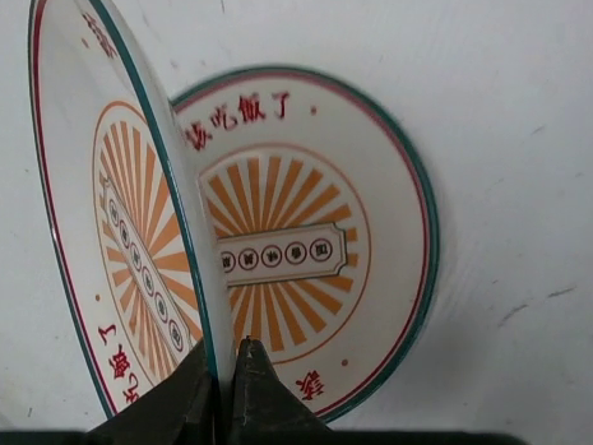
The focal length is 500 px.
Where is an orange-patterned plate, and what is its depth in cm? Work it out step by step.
Position in the image: (316, 188)
Edge pixels: (281, 66), (368, 394)
Apparent size = sqrt((368 - 281)^2 + (394 - 66)^2) = 339 px
Physical size: about 17.8 cm
Distance from the camera = focal length * physical size / apparent size = 500 * 17.8 / 339 = 26.3 cm
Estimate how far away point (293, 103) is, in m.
0.27
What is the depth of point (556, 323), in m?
0.23
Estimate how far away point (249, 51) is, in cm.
29.5
